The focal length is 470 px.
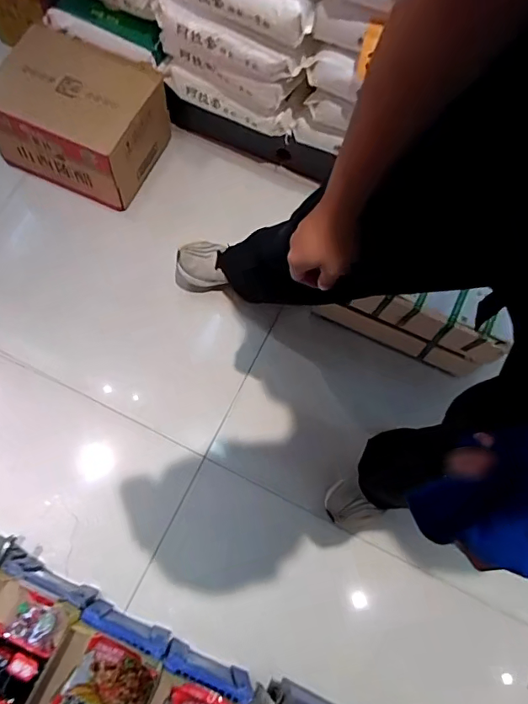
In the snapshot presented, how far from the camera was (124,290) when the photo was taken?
132.5 centimetres

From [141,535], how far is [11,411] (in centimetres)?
57.4

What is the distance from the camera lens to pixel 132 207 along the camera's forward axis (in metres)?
1.36

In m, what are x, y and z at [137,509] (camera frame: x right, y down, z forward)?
(-0.288, 0.356, 1.000)

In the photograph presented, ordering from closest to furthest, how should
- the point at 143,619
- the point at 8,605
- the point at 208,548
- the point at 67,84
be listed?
the point at 8,605, the point at 143,619, the point at 208,548, the point at 67,84

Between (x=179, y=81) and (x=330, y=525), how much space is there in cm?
111.9

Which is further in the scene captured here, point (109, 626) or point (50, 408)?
point (50, 408)

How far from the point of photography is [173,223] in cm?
138.0

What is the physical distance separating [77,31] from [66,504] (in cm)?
115.7

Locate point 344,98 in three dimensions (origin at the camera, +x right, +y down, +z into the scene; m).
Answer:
(0.150, -0.511, 1.046)

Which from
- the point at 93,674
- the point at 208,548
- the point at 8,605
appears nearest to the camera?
the point at 93,674

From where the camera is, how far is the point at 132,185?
124.5 centimetres

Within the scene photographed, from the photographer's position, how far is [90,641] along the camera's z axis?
756 mm

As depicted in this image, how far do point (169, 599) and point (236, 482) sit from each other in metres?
0.29

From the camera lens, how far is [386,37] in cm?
38.1

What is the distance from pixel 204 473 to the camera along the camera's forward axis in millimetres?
1064

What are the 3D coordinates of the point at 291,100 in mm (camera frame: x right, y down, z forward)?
(48, -562, 1141)

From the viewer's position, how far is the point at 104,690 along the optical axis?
69.6 centimetres

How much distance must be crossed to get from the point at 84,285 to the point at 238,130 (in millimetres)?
592

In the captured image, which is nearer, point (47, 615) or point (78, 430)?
point (47, 615)

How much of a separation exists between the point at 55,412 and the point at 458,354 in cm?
106.9

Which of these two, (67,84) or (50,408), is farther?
(50,408)

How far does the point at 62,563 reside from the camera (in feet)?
3.10
